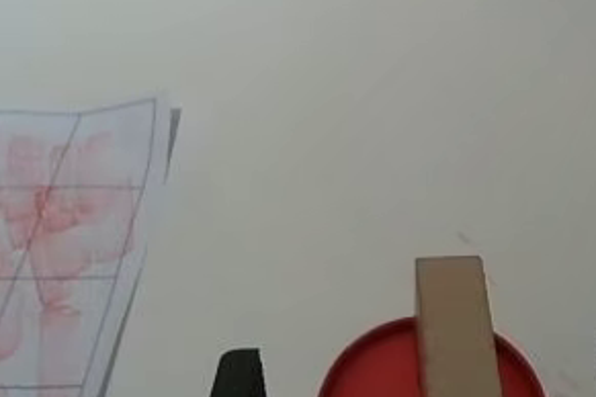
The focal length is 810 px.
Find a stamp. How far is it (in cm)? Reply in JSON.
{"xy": [457, 365], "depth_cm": 20.9}
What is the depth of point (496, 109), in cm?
32.6
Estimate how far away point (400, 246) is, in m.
0.284
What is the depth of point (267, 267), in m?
0.278
